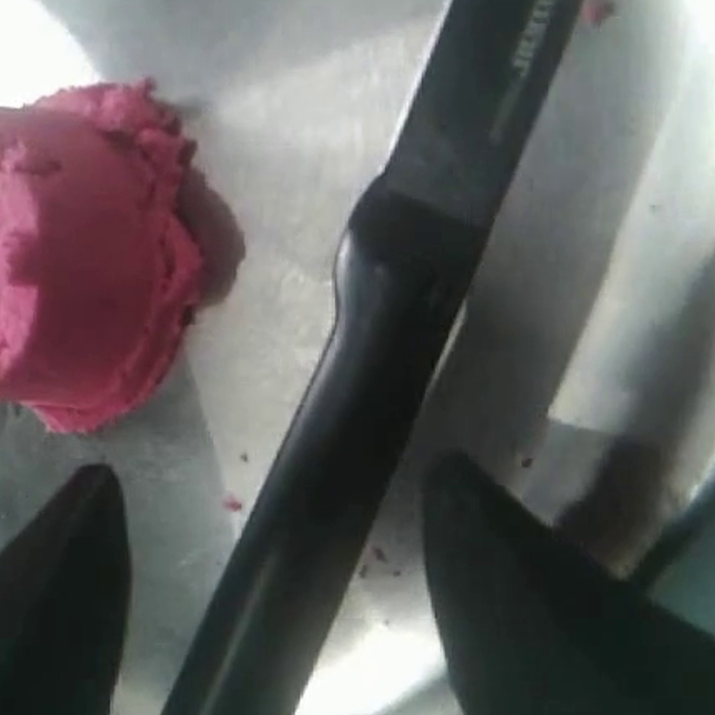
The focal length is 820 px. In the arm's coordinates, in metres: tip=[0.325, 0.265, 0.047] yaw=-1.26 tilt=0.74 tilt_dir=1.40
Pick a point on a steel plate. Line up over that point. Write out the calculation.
Steel plate: at (605, 370)
Spot straight below the gripper: (266, 550)
Error right in the image ≈ 0.039 m
Error up in the image ≈ 0.029 m
Image right, in the arm's axes = (cos(yaw), sin(yaw)) = (cos(-1.26), sin(-1.26)) = (0.306, -0.952)
Image up, in the arm's axes = (-sin(yaw), cos(yaw)) = (0.952, 0.306)
Move = error right × image right + error up × image up = 0.039 × (0.306, -0.952) + 0.029 × (0.952, 0.306) = (0.040, -0.028) m
Target = tip + move = (0.325, 0.265) + (0.040, -0.028) = (0.365, 0.237) m
Distance to move = √(0.040² + (-0.028)²) = 0.049 m
Lined up before the move (within 0.02 m)? 0.049 ≥ 0.02, so no
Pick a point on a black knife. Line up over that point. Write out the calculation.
Black knife: at (419, 227)
Spot straight below the gripper: (266, 550)
Error right in the image ≈ 0.019 m
Error up in the image ≈ 0.049 m
Image right, in the arm's axes = (cos(yaw), sin(yaw)) = (cos(-1.26), sin(-1.26)) = (0.306, -0.952)
Image up, in the arm's axes = (-sin(yaw), cos(yaw)) = (0.952, 0.306)
Move = error right × image right + error up × image up = 0.019 × (0.306, -0.952) + 0.049 × (0.952, 0.306) = (0.052, -0.003) m
Target = tip + move = (0.325, 0.265) + (0.052, -0.003) = (0.377, 0.262) m
Distance to move = √(0.052² + (-0.003)²) = 0.052 m
Lined up before the move (within 0.02 m)? 0.052 ≥ 0.02, so no
